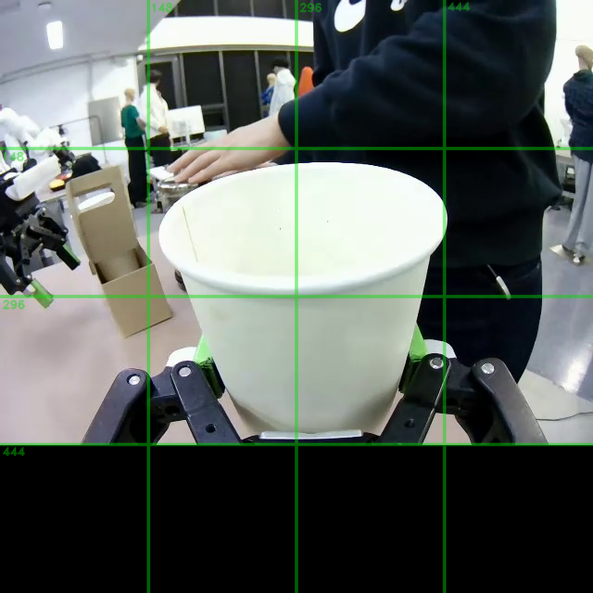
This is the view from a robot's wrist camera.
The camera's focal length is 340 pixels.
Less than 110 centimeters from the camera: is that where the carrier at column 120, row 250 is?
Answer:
Yep.
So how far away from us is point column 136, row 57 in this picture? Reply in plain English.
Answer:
About 518.6 centimeters from the camera.
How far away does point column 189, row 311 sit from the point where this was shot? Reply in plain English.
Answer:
Approximately 48.8 centimeters.
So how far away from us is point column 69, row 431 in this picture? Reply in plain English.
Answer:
Estimated at 26.0 centimeters.
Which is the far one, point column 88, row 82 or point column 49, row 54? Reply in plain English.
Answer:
The more distant is point column 88, row 82.
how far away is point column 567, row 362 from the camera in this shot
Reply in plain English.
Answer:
119.0 centimeters or so.
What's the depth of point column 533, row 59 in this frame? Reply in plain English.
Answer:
Estimated at 22.1 centimeters.
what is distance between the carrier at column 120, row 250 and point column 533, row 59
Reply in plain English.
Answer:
That's roughly 59.4 centimeters.
